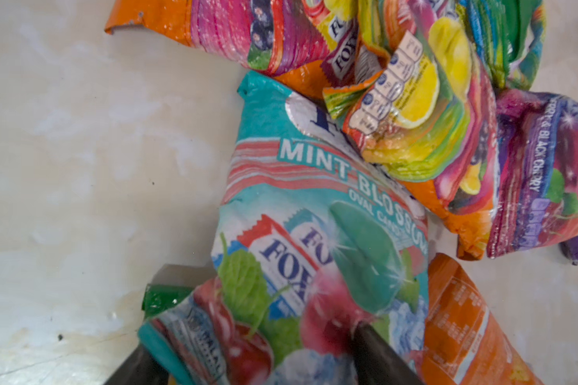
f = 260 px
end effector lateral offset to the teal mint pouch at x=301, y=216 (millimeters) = right by 14
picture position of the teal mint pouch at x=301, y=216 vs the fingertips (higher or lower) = higher
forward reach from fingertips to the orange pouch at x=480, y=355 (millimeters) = 33
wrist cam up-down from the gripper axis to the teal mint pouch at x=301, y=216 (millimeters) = up by 37
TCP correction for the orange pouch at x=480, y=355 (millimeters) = right by 124; down by 57
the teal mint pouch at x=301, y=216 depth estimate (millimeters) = 96
